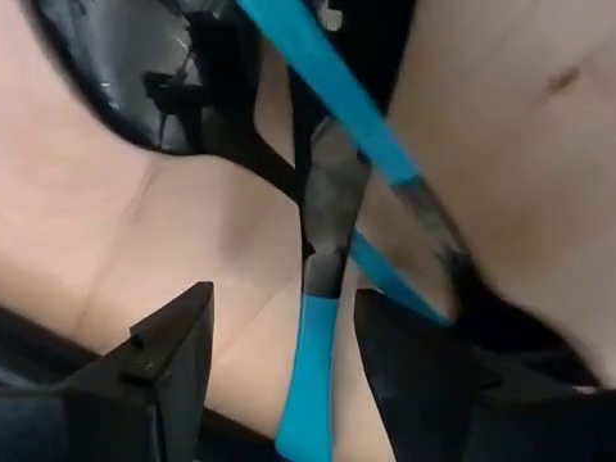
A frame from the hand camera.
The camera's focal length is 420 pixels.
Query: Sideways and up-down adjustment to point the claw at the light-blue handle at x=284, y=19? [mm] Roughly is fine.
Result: 5 left, 66 up
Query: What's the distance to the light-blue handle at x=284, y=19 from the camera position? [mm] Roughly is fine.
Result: 73
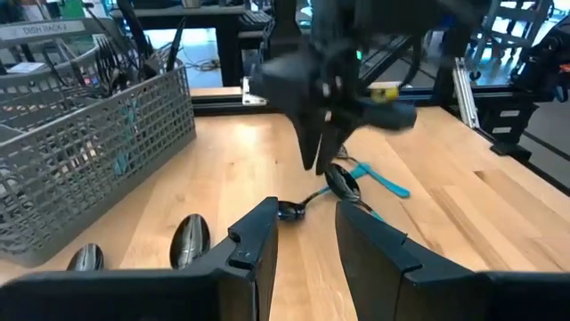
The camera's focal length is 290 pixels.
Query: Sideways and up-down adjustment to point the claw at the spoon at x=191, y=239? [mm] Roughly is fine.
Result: 108 left, 116 down
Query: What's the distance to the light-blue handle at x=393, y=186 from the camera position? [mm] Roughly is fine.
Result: 400
